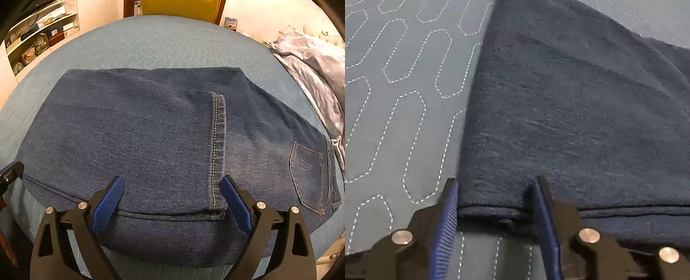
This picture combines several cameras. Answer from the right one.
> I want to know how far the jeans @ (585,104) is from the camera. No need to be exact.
Estimated at 17 centimetres.
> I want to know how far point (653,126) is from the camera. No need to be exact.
Estimated at 19 centimetres.
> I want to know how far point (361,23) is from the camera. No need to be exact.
Estimated at 16 centimetres.
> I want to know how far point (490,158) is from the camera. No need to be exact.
Estimated at 13 centimetres.
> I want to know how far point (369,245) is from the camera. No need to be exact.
Estimated at 10 centimetres.
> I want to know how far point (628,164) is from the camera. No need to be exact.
Estimated at 16 centimetres.
